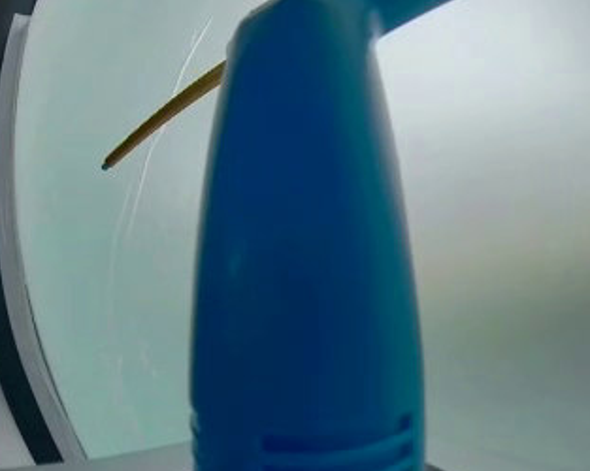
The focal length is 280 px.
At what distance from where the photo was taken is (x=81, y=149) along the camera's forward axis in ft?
0.775

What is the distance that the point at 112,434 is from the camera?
29.6 cm

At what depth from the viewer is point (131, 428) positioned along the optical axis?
258 mm

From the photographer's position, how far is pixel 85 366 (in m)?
0.293

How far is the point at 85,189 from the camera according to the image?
0.239m

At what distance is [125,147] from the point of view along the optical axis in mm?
155

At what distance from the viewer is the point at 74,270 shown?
26.6 centimetres
